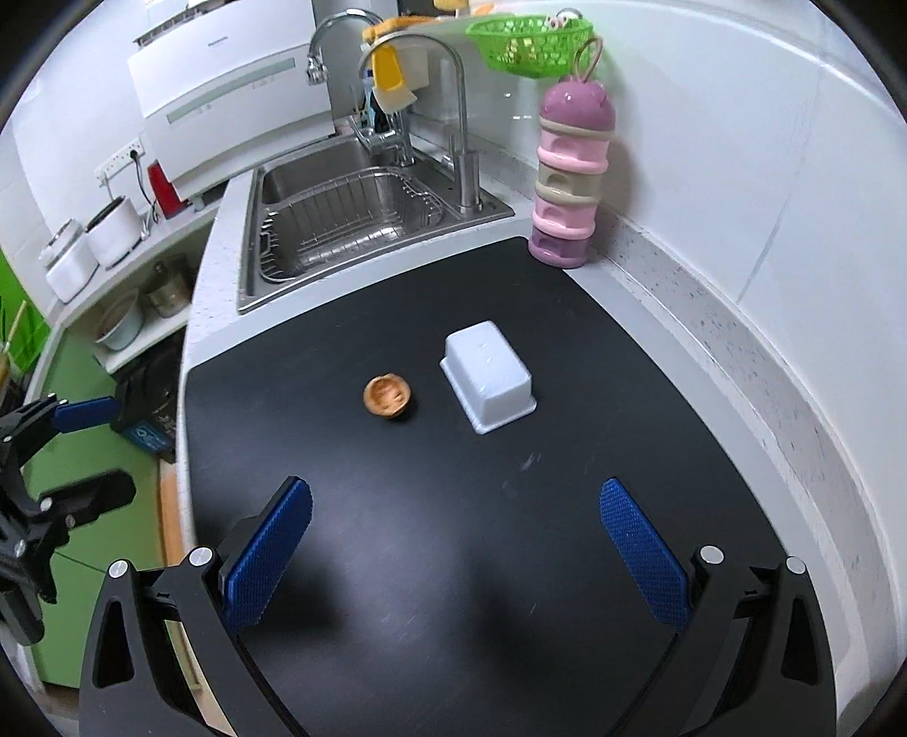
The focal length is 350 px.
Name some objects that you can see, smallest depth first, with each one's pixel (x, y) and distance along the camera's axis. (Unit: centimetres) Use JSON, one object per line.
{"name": "pink stacked container", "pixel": [577, 117], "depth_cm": 22.7}
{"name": "white plastic box", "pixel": [491, 384], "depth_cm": 24.7}
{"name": "metal faucet", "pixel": [465, 168], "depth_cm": 41.0}
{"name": "stainless steel sink", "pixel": [317, 211], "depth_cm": 61.5}
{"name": "metal dish rack", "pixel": [356, 214], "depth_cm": 65.5}

